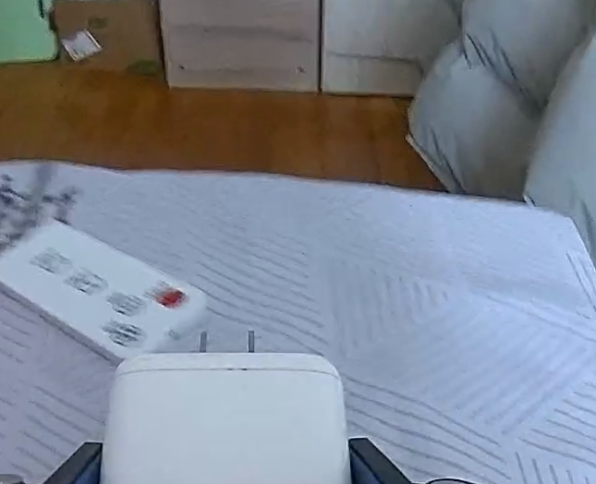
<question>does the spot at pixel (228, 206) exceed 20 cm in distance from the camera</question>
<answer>Yes</answer>
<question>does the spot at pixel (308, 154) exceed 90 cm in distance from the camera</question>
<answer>Yes</answer>
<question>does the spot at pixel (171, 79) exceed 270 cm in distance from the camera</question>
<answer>No</answer>
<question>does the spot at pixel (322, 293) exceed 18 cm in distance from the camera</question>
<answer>Yes</answer>
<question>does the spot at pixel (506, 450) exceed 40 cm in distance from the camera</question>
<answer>No</answer>
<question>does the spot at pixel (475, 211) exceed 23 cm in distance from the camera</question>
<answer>Yes</answer>
